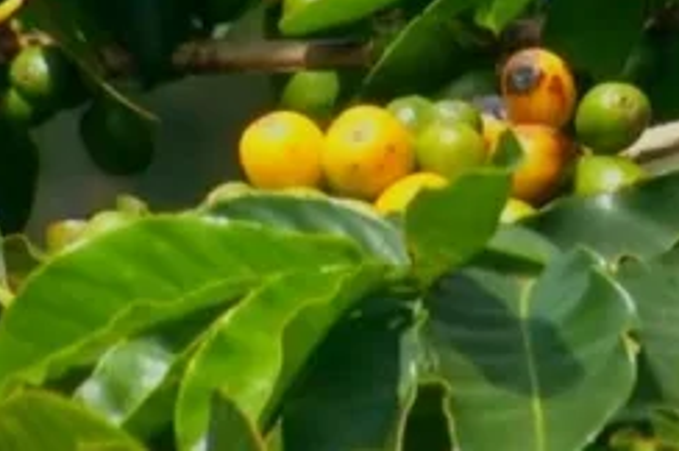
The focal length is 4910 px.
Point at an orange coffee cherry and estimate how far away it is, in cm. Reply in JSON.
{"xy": [365, 151], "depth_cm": 80.9}
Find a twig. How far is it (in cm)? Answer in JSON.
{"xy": [674, 18], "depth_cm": 91.3}
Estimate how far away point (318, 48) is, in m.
0.914
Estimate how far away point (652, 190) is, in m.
0.797
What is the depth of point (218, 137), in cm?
116.2
